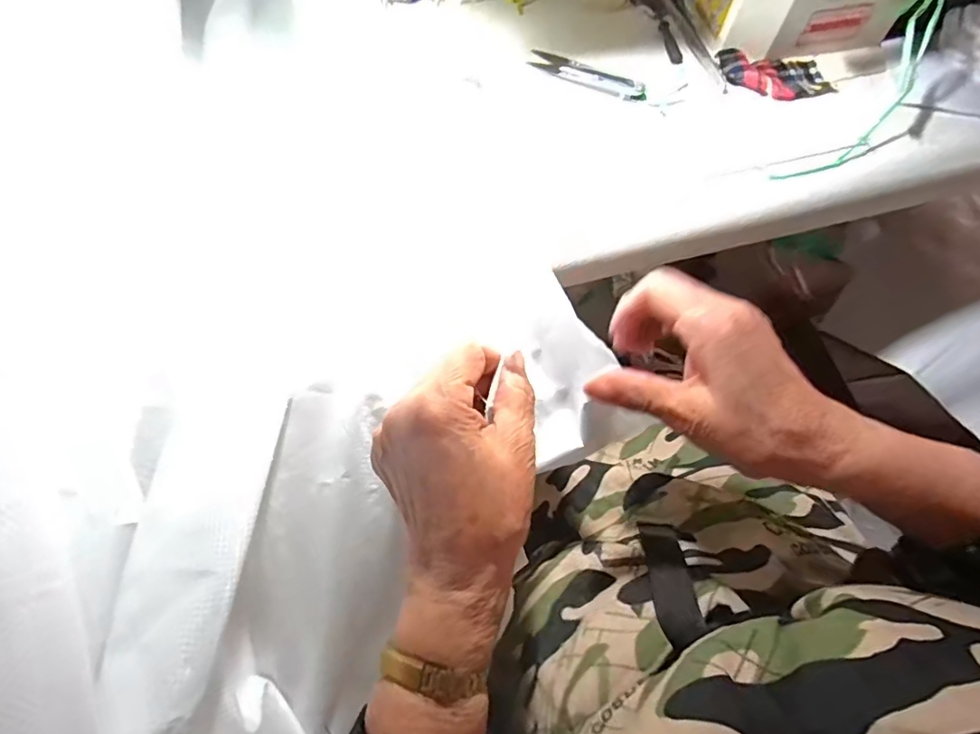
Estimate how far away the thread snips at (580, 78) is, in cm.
42.7
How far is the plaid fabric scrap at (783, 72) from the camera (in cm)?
43.1
